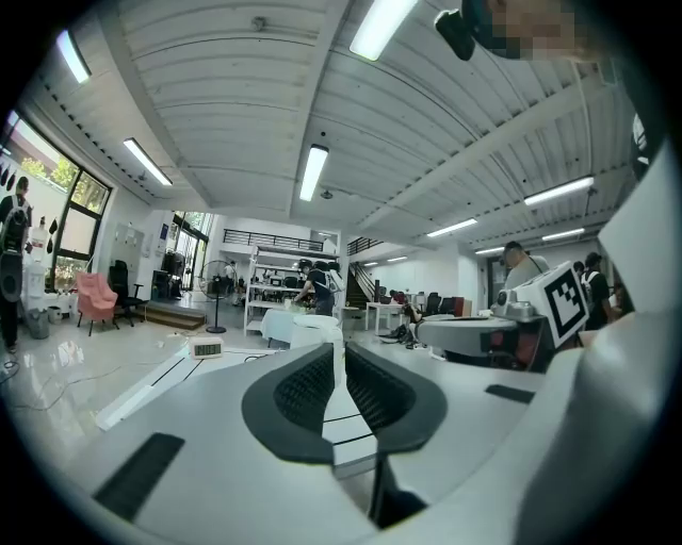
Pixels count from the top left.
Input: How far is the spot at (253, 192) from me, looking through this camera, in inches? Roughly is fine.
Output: 110 in
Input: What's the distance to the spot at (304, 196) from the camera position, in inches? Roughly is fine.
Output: 93 in
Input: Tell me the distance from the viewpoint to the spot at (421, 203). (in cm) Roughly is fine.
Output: 283 cm
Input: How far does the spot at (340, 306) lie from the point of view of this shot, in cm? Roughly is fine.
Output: 351 cm
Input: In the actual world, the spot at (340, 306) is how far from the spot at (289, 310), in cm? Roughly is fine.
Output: 126 cm
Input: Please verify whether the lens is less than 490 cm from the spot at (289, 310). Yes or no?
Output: yes
